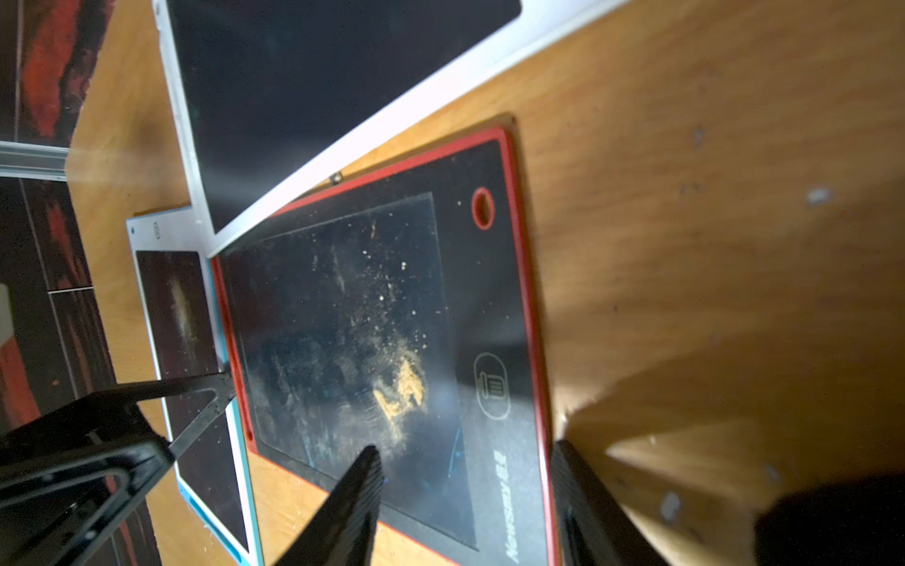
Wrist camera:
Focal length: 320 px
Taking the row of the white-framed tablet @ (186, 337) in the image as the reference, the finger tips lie below it.
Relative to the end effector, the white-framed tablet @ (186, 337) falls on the left.
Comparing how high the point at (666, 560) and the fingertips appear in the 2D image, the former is lower.
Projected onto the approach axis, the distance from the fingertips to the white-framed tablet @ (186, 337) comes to 6 inches.
